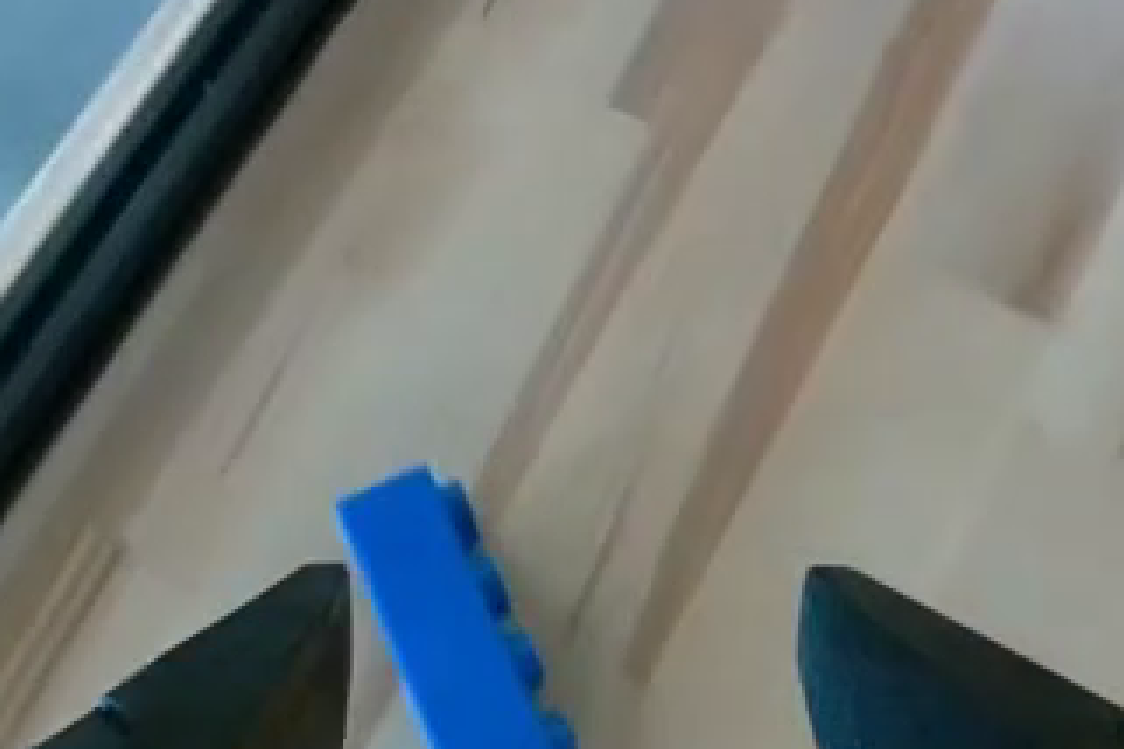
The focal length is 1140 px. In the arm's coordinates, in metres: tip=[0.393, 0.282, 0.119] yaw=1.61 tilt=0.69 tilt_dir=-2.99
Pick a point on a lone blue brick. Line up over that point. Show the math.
Lone blue brick: at (456, 652)
Where the gripper would land: (602, 730)
Gap right in the picture ≈ -0.026 m
Gap up in the picture ≈ 0.012 m
Picture right, in the arm's axes = (cos(yaw), sin(yaw)) = (cos(1.61), sin(1.61)) = (-0.039, 0.999)
Picture up, in the arm's axes = (-sin(yaw), cos(yaw)) = (-0.999, -0.039)
Move = gap right * picture right + gap up * picture up = -0.026 * (-0.039, 0.999) + 0.012 * (-0.999, -0.039) = (-0.011, -0.026) m
New position = tip + move = (0.393, 0.282) + (-0.011, -0.026) = (0.382, 0.256) m
Length of the move = sqrt((-0.011)^2 + (-0.026)^2) = 0.028 m
Lined up before the move (within 0.02 m)? 0.028 >= 0.02, so no
